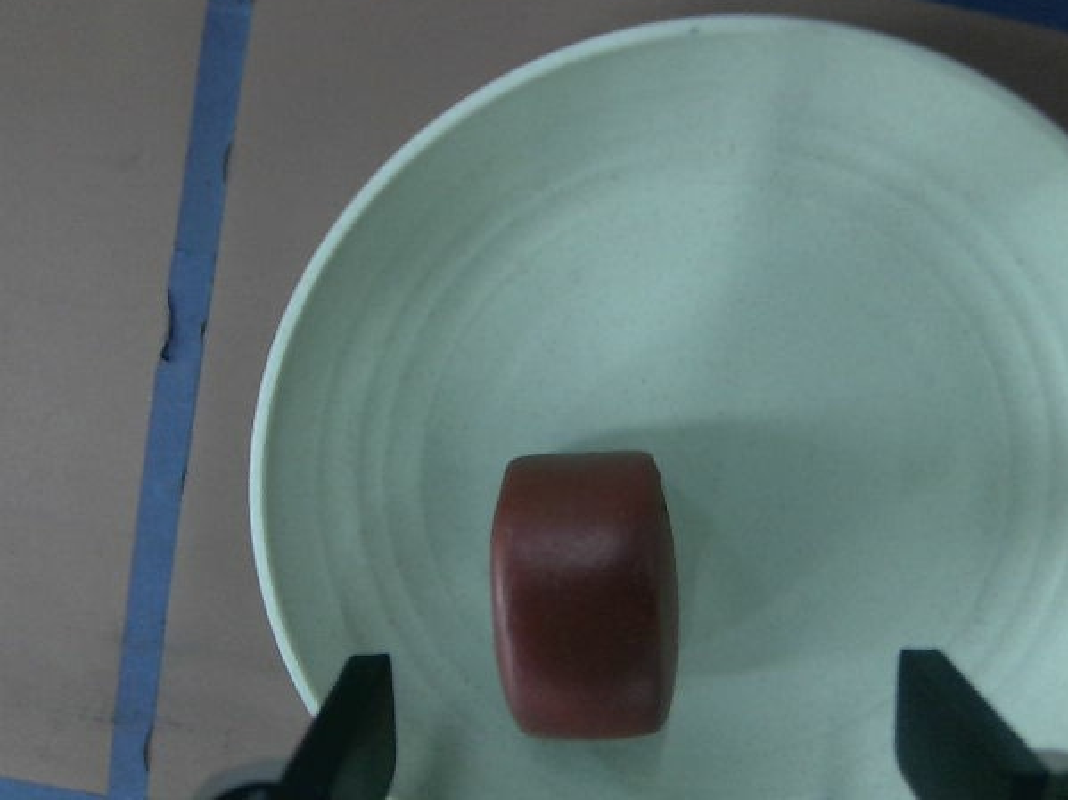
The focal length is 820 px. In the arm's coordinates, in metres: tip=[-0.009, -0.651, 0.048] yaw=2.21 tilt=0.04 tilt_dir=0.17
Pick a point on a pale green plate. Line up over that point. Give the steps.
Pale green plate: pixel (787, 257)
Spot straight below the gripper: (639, 670)
Gap right in the image ~ 0.035 m
Gap up in the image ~ 0.080 m
Image right, in the arm's axes = (cos(yaw), sin(yaw)) = (cos(2.21), sin(2.21)) = (-0.597, 0.803)
Image up, in the arm's axes = (-sin(yaw), cos(yaw)) = (-0.803, -0.597)
Move = gap right * image right + gap up * image up = 0.035 * (-0.597, 0.803) + 0.080 * (-0.803, -0.597) = (-0.085, -0.020) m
New position = tip + move = (-0.009, -0.651) + (-0.085, -0.020) = (-0.094, -0.671) m
Length of the move = sqrt((-0.085)**2 + (-0.020)**2) = 0.087 m
Lined up to begin with (within 0.02 m)? 0.087 >= 0.02, so no
